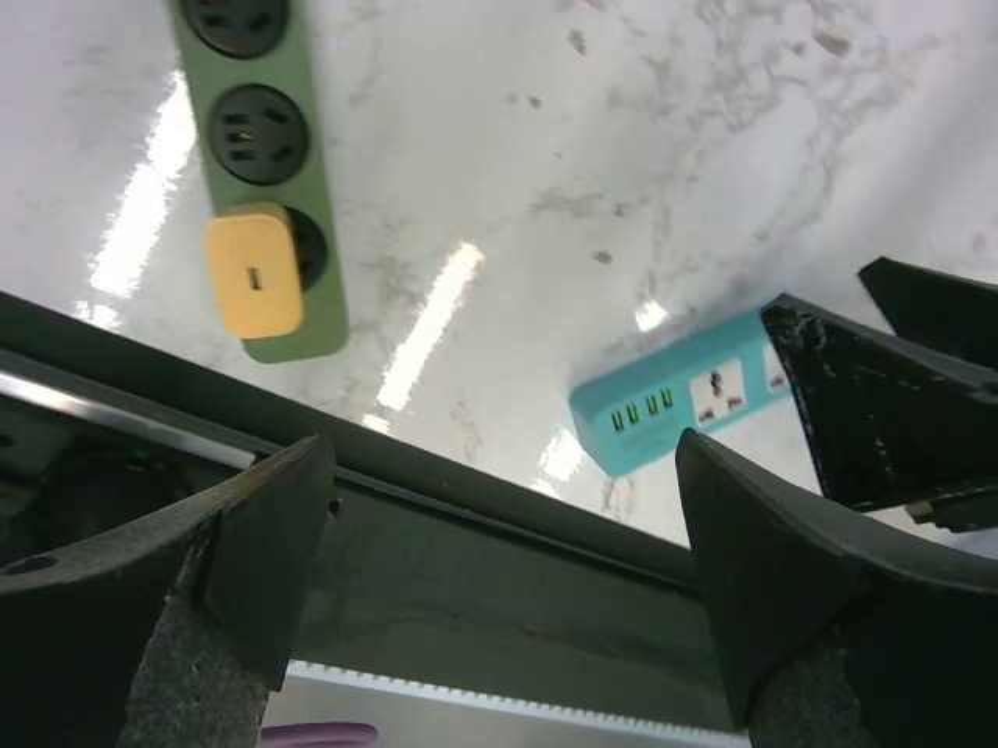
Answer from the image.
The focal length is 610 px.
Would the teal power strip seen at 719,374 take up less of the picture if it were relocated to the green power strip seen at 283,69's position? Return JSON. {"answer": "no"}
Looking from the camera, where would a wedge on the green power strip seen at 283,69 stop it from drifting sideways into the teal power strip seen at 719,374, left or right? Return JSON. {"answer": "right"}
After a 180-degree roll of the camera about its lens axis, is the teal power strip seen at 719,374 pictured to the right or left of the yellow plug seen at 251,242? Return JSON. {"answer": "left"}
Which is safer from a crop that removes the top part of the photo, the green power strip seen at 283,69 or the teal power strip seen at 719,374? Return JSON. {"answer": "the teal power strip"}
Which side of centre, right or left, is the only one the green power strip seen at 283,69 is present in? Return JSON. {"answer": "left"}
